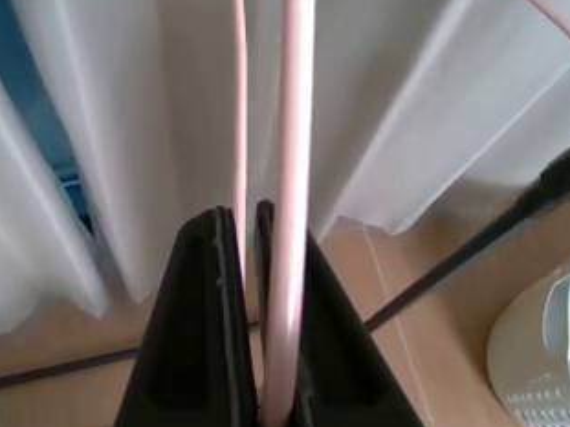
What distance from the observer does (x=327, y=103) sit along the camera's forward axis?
30.66 inches

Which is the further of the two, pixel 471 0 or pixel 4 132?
pixel 471 0

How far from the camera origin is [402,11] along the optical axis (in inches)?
24.09

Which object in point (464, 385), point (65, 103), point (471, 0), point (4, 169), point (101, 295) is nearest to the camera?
point (65, 103)

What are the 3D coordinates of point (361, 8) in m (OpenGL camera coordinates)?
(0.073, 0.202, -0.624)

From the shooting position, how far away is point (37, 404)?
1.086m

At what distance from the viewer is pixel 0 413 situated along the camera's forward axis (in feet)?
3.500

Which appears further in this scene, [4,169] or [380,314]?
[380,314]

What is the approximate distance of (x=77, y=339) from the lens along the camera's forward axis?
1145 millimetres

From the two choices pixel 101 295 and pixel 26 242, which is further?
pixel 101 295

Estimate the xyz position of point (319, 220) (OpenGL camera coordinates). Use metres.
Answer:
(0.057, -0.013, -1.074)

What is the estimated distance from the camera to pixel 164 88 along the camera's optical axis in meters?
0.659

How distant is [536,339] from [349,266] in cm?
39.5

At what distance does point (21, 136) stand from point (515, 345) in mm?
916

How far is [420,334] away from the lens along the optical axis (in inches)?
49.75

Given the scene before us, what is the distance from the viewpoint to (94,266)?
926mm

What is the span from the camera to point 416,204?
1181 mm

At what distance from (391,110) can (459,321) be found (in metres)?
0.679

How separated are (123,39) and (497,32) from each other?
0.460 m

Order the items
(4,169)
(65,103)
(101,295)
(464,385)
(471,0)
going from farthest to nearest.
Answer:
(464,385) → (101,295) → (471,0) → (4,169) → (65,103)

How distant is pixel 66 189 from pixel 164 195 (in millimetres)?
167

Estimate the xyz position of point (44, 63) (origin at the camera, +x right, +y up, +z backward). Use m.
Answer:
(-0.194, 0.123, -0.471)

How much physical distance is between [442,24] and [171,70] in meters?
0.270
